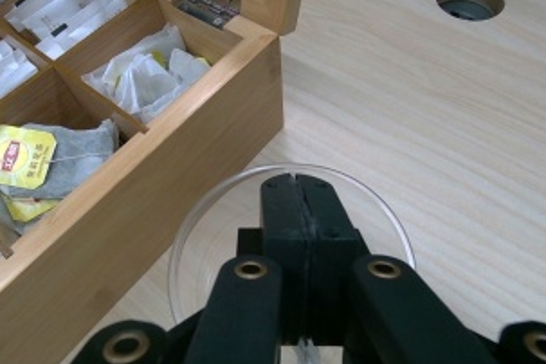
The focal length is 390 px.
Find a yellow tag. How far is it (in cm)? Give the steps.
Pixel: (18, 152)
Endpoints: (12, 184), (22, 129)
Span in pixels = √((22 − 12)² + (184 − 129)²) = 56 px
Physical span ≈ 2.7 cm
Distance from the camera = focal length × physical span ÷ span in pixels = 390 × 2.7 ÷ 56 = 18.8 cm
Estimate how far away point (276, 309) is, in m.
0.062
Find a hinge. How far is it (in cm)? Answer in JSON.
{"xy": [209, 2], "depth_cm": 20.9}
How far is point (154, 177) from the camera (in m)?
0.173
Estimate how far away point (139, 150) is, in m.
0.162
